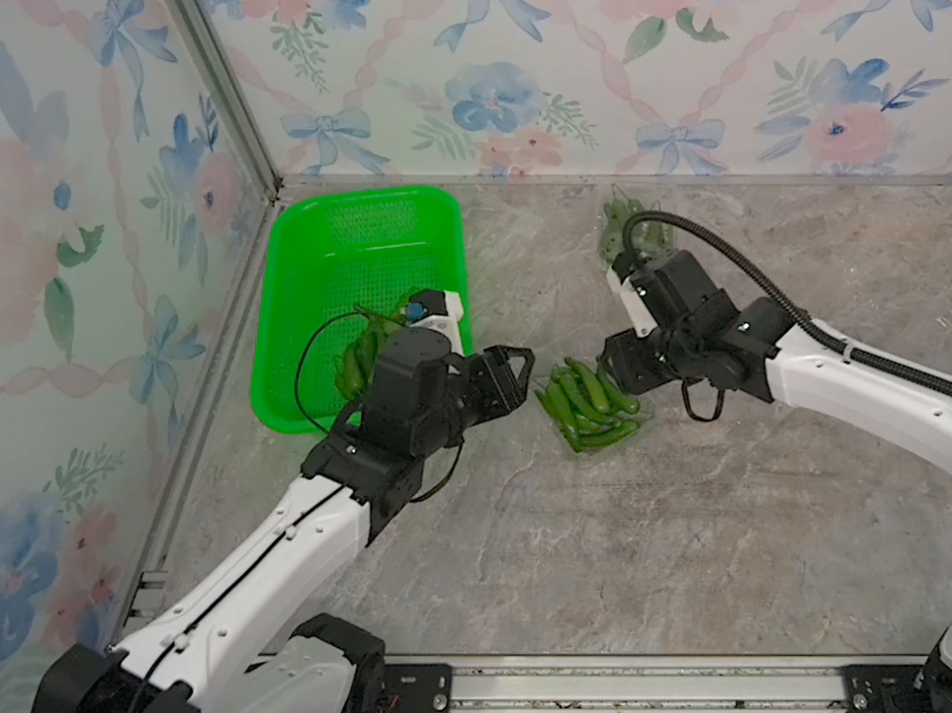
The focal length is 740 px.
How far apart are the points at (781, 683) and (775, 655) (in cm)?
2.7
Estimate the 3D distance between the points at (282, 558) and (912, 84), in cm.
105.7
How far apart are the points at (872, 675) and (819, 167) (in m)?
0.77
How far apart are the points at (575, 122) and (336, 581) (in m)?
0.73
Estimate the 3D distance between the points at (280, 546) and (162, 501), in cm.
54.0
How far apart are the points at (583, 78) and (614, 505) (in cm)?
61.0
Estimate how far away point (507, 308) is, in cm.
107.4
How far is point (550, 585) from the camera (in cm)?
83.6
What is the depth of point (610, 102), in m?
1.15
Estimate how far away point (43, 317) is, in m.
0.74
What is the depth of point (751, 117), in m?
1.17
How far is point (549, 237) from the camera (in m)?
1.16
